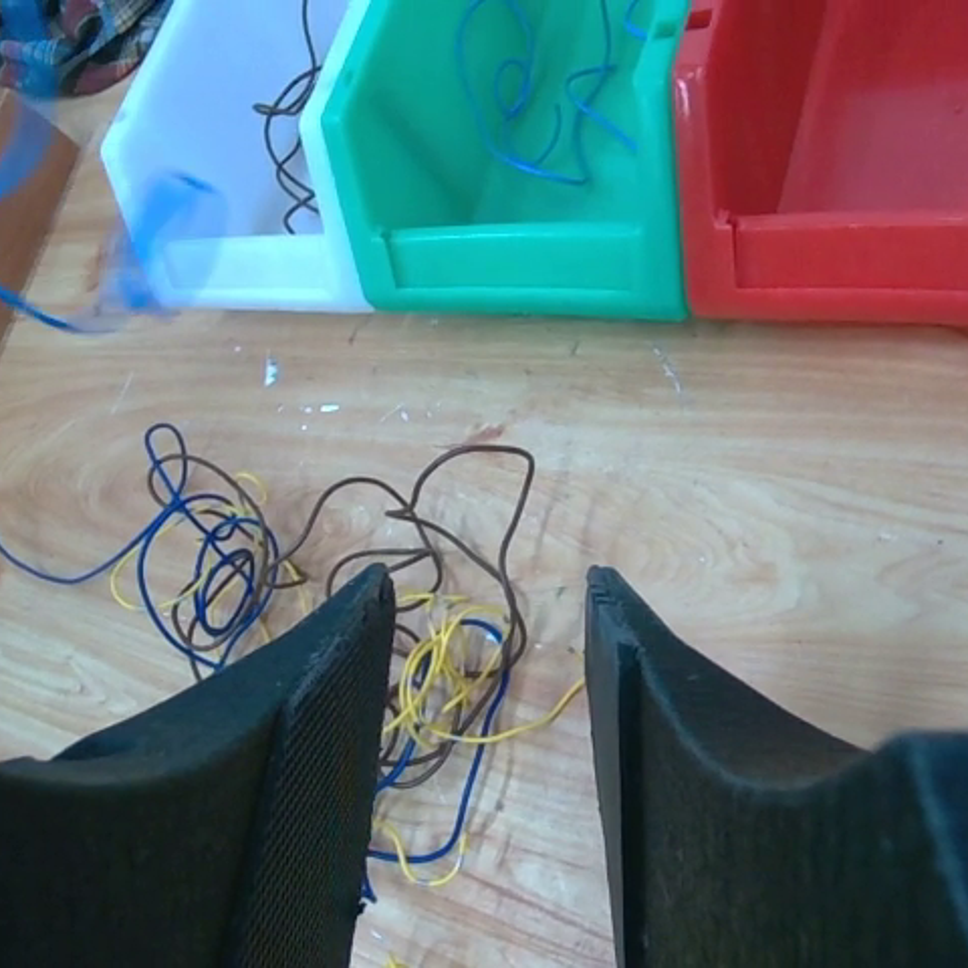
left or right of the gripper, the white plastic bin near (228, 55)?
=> left
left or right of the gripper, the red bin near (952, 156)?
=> right
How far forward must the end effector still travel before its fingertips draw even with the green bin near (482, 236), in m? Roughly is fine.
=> 0.16
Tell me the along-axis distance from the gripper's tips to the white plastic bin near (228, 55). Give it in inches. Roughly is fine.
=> 12
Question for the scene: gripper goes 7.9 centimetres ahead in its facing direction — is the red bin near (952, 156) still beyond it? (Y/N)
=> Y
